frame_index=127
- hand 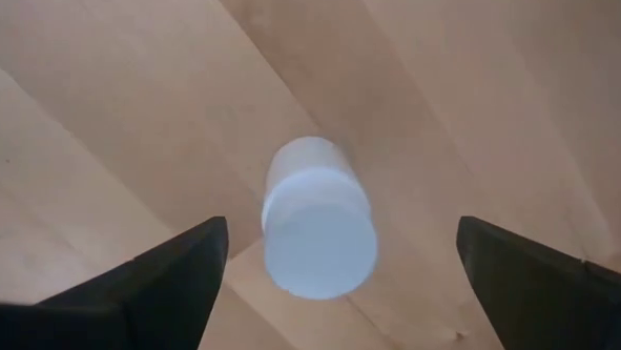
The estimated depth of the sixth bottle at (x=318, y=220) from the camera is 3.5 inches.
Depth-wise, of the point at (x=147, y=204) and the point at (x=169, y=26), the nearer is the point at (x=169, y=26).
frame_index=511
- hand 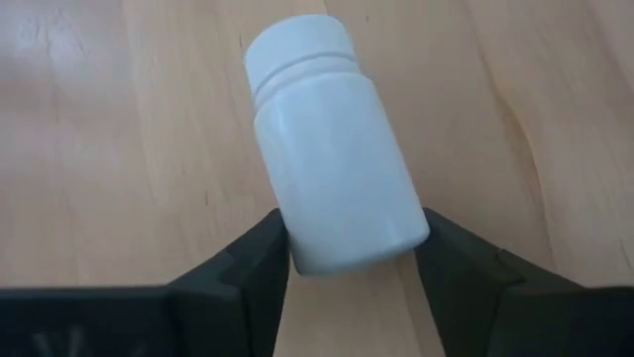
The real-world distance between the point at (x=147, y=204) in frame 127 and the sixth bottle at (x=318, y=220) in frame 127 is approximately 4.3 inches.
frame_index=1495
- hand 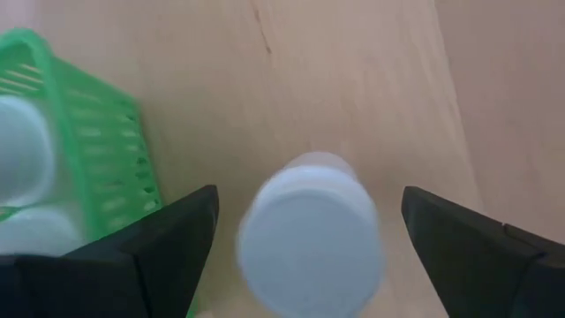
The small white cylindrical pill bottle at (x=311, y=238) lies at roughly 2.7 inches from the camera.
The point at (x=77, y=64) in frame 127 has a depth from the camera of 5.6 inches.
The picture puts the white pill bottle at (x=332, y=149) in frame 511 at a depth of 3.6 inches.
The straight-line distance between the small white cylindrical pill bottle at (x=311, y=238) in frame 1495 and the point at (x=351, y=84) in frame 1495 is 3.2 inches.
